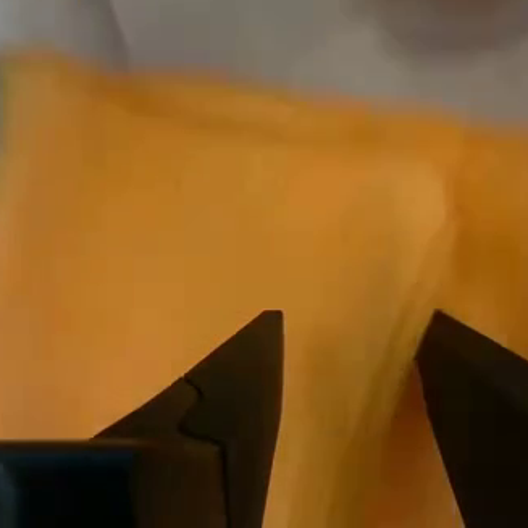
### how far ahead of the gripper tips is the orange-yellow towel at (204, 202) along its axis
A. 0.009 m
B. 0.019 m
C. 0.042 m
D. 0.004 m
C. 0.042 m

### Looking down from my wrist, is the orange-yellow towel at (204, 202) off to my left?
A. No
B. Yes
B. Yes

